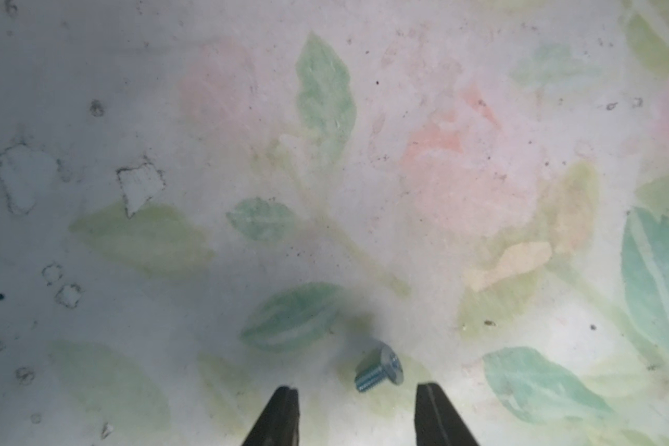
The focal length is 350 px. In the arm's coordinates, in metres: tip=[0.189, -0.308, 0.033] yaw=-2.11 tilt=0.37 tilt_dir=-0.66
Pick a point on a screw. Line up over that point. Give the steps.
Screw: at (388, 368)
Where the gripper would land: (357, 340)
Error right in the image: about 0.010 m
Error up in the image: about -0.009 m
Image right, in the arm's axes = (cos(yaw), sin(yaw)) = (cos(-2.11), sin(-2.11)) = (-0.513, -0.858)
Image up, in the arm's axes = (-sin(yaw), cos(yaw)) = (0.858, -0.513)
Move = error right * image right + error up * image up = 0.010 * (-0.513, -0.858) + (-0.009) * (0.858, -0.513) = (-0.013, -0.004) m
New position = tip + move = (0.189, -0.308) + (-0.013, -0.004) = (0.176, -0.312) m
Distance to move = sqrt((-0.013)^2 + (-0.004)^2) = 0.014 m
Lined up to begin with (within 0.02 m)? 0.014 < 0.02, so yes
